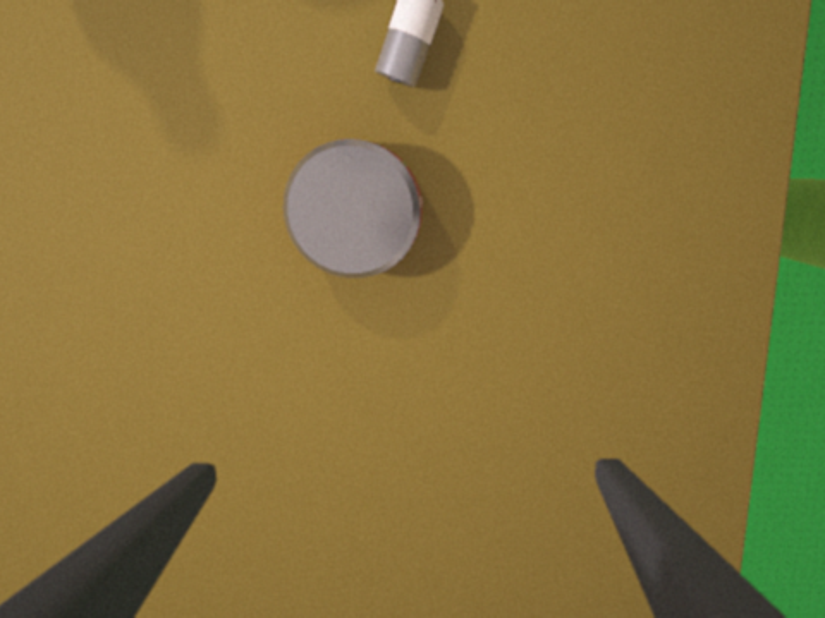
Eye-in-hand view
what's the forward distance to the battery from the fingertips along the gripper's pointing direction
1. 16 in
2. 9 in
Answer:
2
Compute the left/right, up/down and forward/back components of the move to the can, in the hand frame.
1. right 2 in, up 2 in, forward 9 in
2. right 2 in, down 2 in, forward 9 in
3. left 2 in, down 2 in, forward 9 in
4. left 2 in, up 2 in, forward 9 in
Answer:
4
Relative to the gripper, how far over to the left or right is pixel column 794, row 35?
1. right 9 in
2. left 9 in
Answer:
1
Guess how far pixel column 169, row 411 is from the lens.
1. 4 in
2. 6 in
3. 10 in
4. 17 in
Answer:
4
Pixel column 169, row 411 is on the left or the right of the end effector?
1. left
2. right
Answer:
1
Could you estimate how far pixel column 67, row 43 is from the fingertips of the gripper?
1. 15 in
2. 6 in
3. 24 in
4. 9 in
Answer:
1
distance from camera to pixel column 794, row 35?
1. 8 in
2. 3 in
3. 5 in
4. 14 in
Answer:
4
